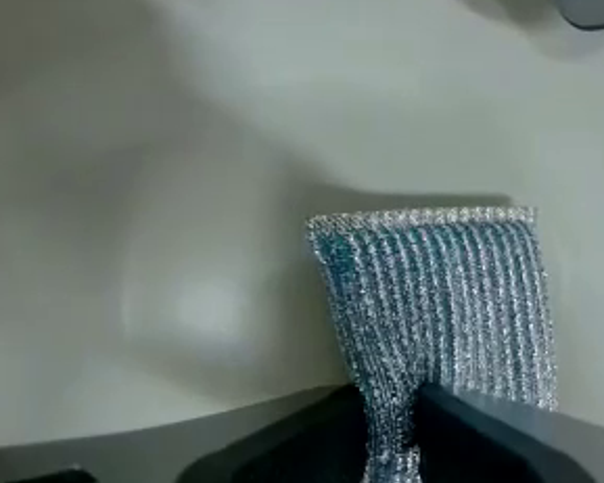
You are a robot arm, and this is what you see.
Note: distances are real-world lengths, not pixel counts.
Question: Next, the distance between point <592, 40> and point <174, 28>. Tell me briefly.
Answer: Looks like 5.6 inches.

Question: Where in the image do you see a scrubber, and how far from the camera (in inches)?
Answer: <439, 304>, 3.8 inches

